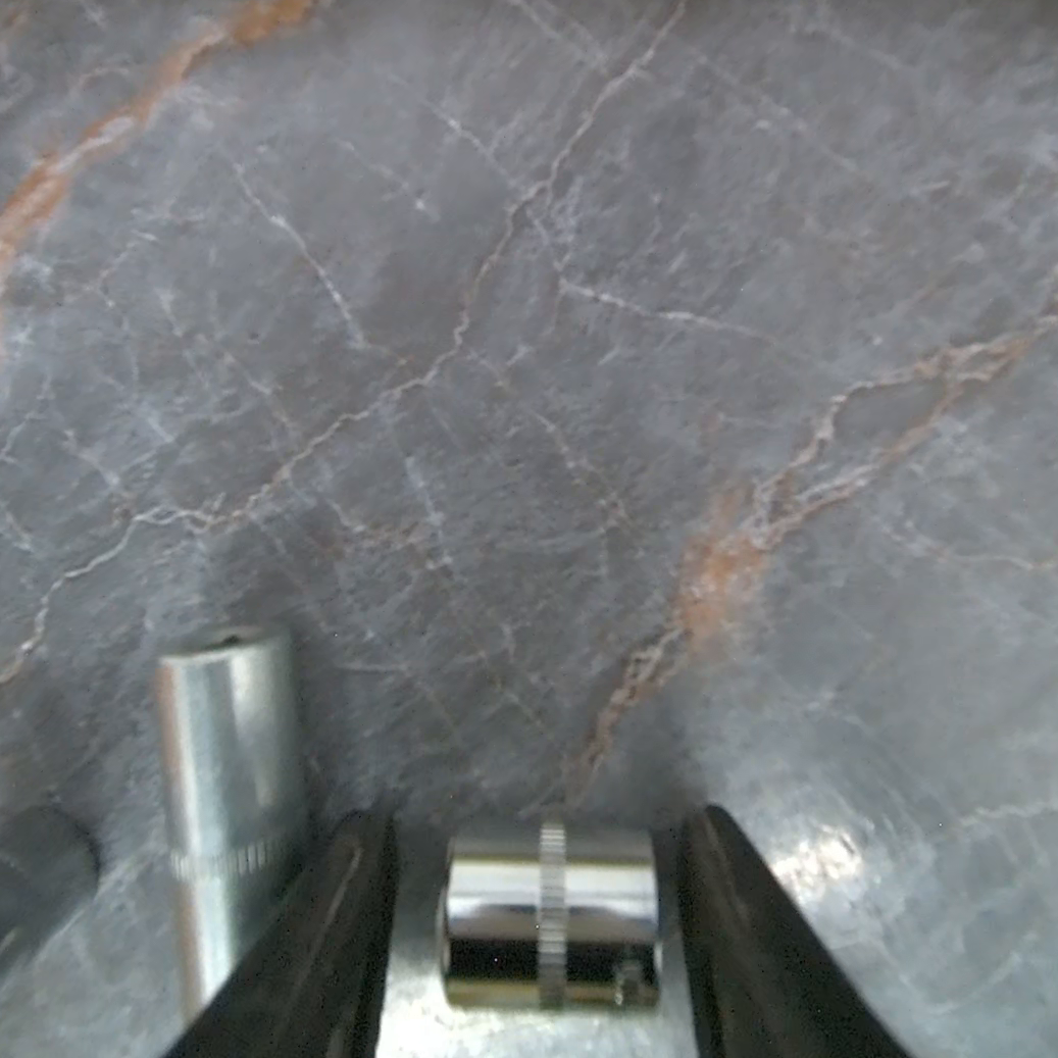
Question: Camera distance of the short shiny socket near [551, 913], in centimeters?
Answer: 8.4cm

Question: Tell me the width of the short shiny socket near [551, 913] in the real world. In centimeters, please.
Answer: 2.7cm

